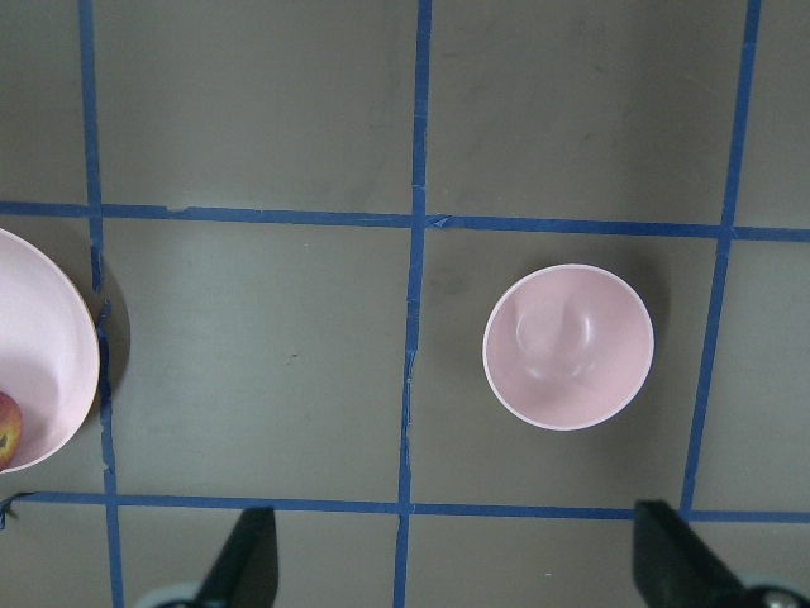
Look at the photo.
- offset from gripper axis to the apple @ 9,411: 0.315 meters to the left, then 0.050 meters down
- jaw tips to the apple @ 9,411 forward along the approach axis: 0.274 meters
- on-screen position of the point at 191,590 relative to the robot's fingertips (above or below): below
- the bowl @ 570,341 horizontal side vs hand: right
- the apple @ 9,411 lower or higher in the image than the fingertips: higher
